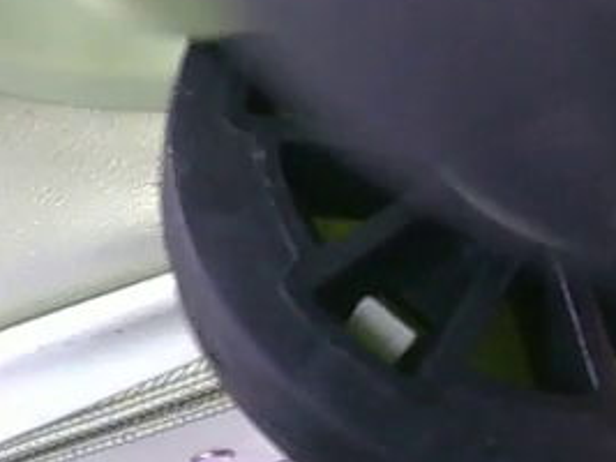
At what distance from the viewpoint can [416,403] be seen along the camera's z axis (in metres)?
0.07

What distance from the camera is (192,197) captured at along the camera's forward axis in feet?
0.27

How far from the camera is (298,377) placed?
74 mm

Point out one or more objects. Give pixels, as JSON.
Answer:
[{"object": "black spoked wheel", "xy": [501, 363]}]

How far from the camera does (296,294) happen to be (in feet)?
0.26

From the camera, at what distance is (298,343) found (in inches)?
2.99
